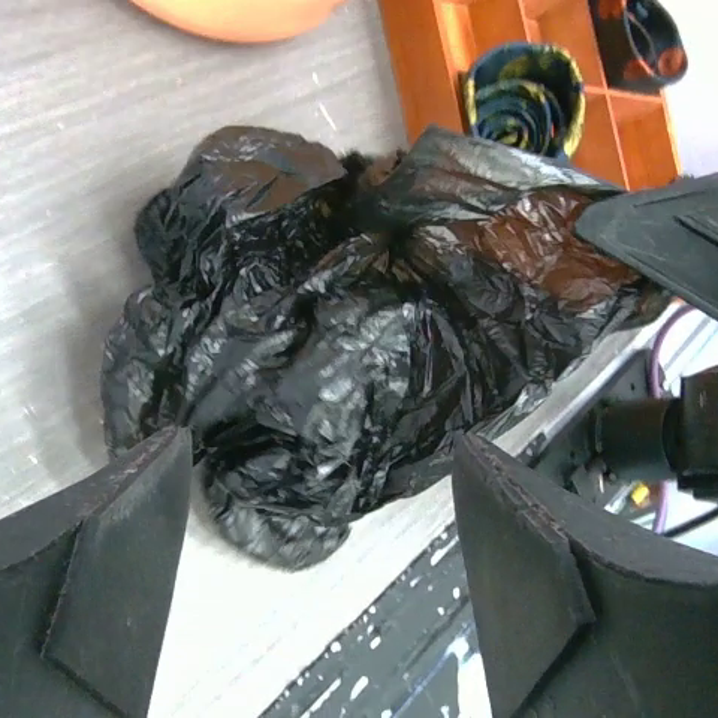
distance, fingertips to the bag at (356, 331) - 10 centimeters
